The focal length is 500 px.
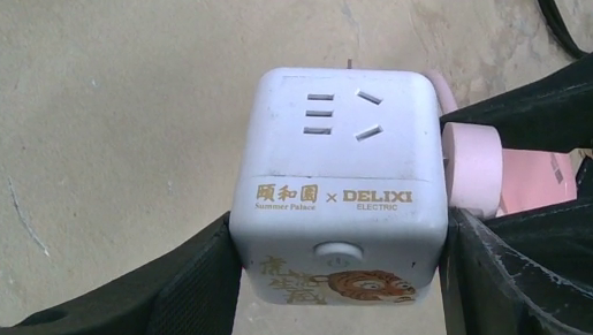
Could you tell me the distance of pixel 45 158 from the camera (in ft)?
0.763

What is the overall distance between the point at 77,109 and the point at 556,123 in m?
0.204

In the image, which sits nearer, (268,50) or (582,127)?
(582,127)

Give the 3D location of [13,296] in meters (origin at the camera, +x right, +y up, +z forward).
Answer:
(-0.113, -0.051, 0.223)

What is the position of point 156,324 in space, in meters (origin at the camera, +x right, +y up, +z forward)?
(-0.022, -0.025, 0.086)

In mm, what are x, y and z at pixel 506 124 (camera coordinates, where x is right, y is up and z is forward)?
(71, 14, 158)

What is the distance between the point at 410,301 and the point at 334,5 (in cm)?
21.0

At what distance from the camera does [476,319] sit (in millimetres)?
108

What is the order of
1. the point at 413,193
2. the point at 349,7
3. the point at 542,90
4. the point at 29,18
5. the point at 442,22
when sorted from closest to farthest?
the point at 413,193, the point at 542,90, the point at 29,18, the point at 349,7, the point at 442,22

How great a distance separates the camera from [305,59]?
0.291 m

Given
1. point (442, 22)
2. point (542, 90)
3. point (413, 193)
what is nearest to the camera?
point (413, 193)

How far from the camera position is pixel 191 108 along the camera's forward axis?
26.0 cm

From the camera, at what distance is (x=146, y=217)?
0.811 ft

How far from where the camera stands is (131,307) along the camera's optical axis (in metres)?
0.082

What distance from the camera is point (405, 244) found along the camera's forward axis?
12.3 cm

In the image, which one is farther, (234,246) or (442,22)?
(442,22)

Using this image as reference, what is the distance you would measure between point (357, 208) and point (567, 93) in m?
0.078

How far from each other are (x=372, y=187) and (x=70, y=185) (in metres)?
0.160

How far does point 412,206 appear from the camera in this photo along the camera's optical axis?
0.123 m

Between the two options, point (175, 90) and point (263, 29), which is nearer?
point (175, 90)

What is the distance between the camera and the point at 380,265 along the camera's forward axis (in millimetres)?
132

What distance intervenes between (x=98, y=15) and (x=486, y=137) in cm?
19.2
